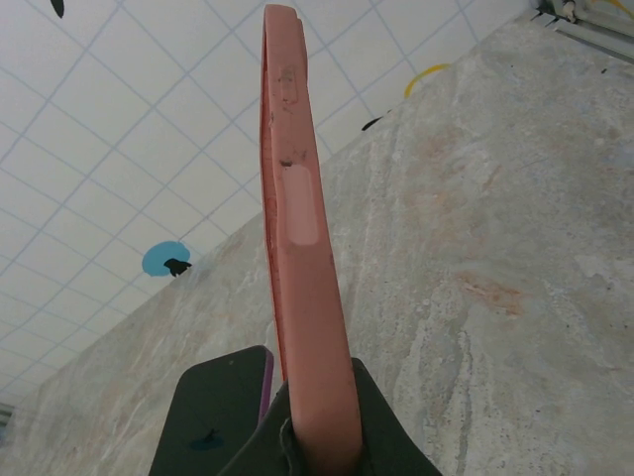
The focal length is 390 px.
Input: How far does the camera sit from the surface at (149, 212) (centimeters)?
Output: roughly 56.5 centimeters
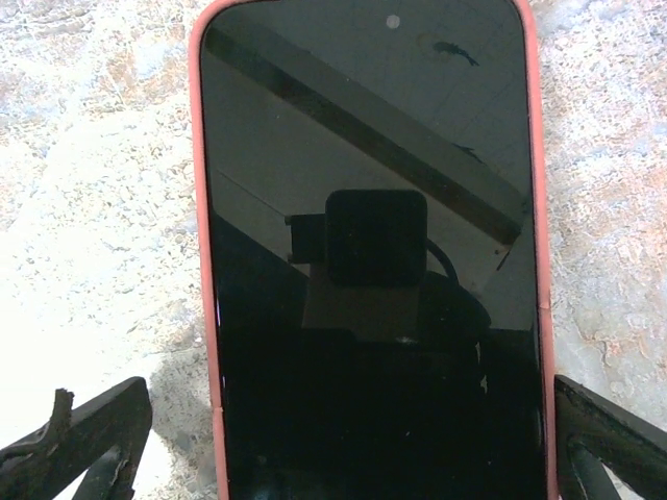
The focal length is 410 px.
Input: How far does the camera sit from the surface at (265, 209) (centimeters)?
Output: roughly 8.7 centimeters
